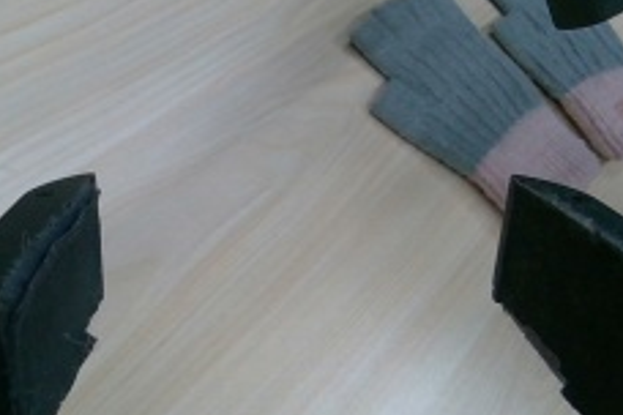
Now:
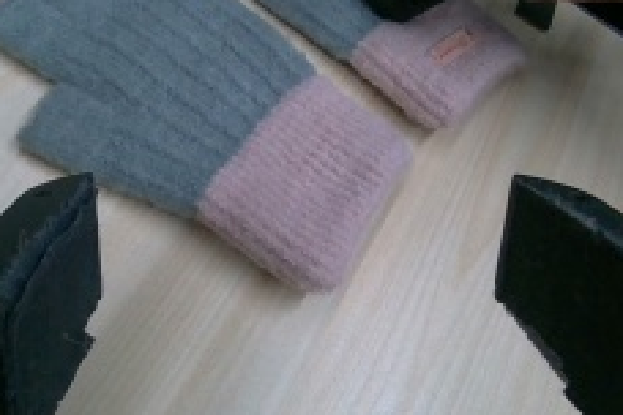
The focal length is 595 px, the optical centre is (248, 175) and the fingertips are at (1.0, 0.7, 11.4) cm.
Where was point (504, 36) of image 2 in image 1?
out of view
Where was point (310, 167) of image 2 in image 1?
[540, 161]
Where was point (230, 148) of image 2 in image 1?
[495, 139]
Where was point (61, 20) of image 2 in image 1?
[395, 40]
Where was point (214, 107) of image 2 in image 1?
[484, 112]
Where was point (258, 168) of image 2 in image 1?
[510, 154]
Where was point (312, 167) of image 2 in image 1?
[542, 161]
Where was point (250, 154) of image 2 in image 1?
[506, 145]
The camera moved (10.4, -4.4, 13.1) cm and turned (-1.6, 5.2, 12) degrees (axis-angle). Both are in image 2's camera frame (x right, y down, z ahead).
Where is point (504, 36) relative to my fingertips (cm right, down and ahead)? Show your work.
In image 1: out of view, so can't triangulate
Depth ~ 28.2 cm
Right of the camera = (x - centre x) * depth / focal length = (504 - 248) * 28.2 / 595 = 12.1 cm
Down from the camera = (y - centre y) * depth / focal length = (36 - 175) * 28.2 / 595 = -6.6 cm
From the fingertips = (right, down, depth) - fingertips = (12.1, -6.6, 28.2) - (1.0, 0.7, 11.4) = (11.1, -7.3, 16.8) cm
Between the fingers? no
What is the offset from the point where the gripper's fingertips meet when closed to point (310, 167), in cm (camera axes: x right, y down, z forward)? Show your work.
In image 1: (540, 161)
Lens distortion: small
Without the rotation = (540, 161) rotated by (1.6, -5.2, -12) degrees = (466, 93)
Parallax in x = 466 - 310 = 156 px
Pixels from centre = 466 - 248 = 218 px
Depth = (focal length * move right - pixels from centre * move ahead) / parallax = (595 * 10.4 - 218 * 13.1) / 156 = (6188 - 2855.8) / 156 = 3332.2 / 156 = 21.4 cm
Right of the camera = (x - centre x) * depth / focal length = (310 - 248) * 21.4 / 595 = 2.2 cm
Down from the camera = (y - centre y) * depth / focal length = (167 - 175) * 21.4 / 595 = -0.3 cm
From the fingertips = (right, down, depth) - fingertips = (2.2, -0.3, 21.4) - (1.0, 0.7, 11.4) = (1.2, -1.0, 10.0) cm
Between the fingers? no
